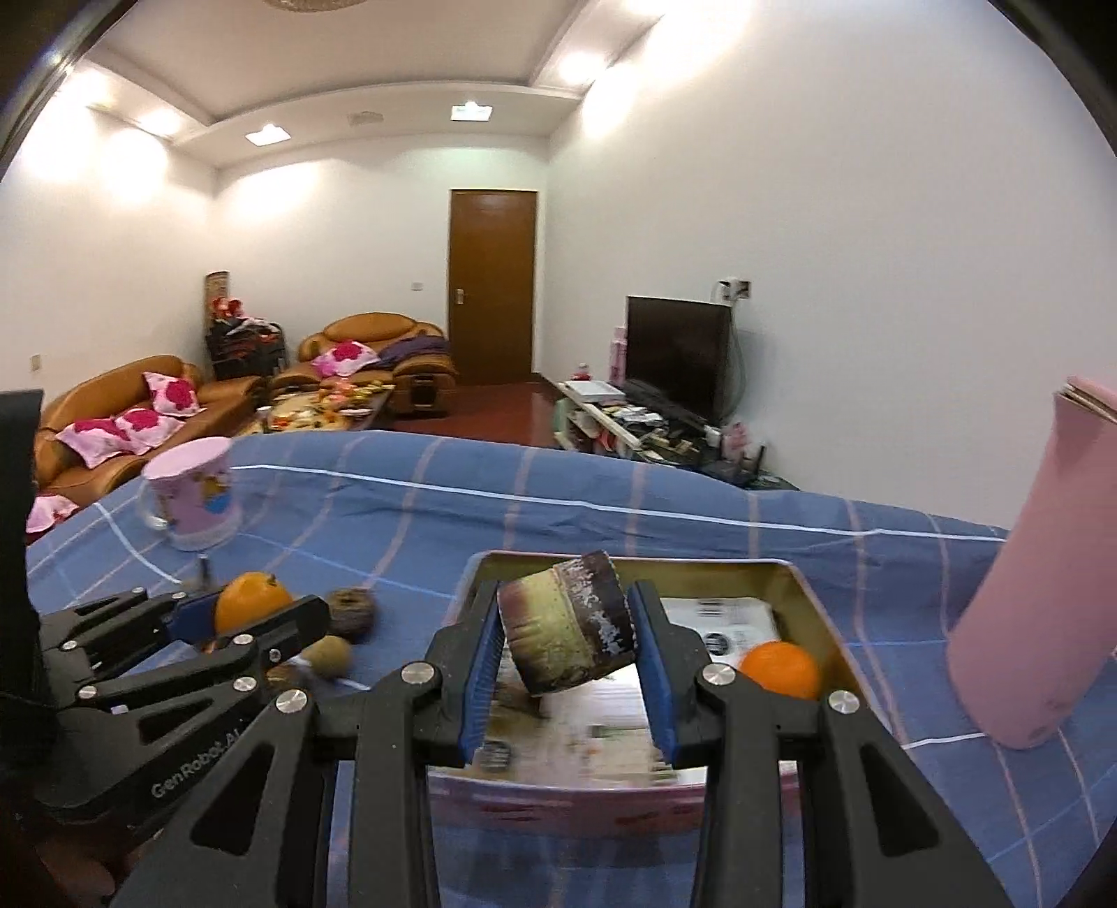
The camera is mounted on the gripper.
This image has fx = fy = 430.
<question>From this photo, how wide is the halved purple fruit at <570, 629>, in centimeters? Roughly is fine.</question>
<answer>Best guess: 3 centimeters.</answer>
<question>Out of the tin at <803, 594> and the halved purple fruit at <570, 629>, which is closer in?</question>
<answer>The halved purple fruit is closer.</answer>
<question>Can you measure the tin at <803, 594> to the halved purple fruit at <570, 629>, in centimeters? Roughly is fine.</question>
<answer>Somewhere around 19 centimeters.</answer>
